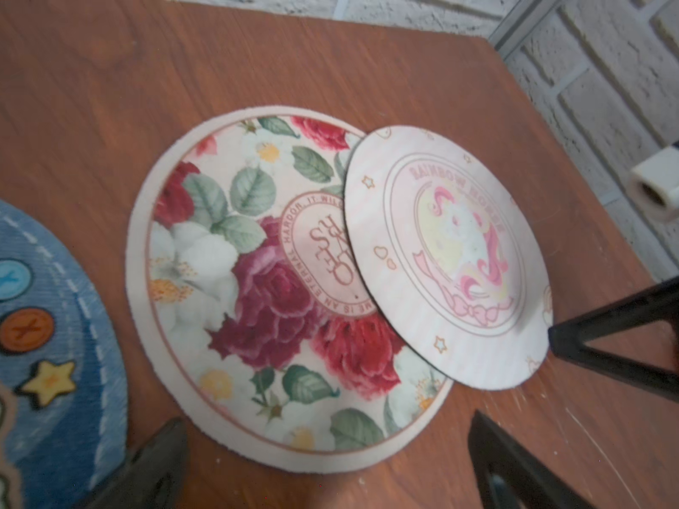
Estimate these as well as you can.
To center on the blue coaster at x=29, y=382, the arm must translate left.
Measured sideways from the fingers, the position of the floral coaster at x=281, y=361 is 2.1 cm to the left.
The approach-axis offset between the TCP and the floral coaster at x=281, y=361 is 2.7 cm.
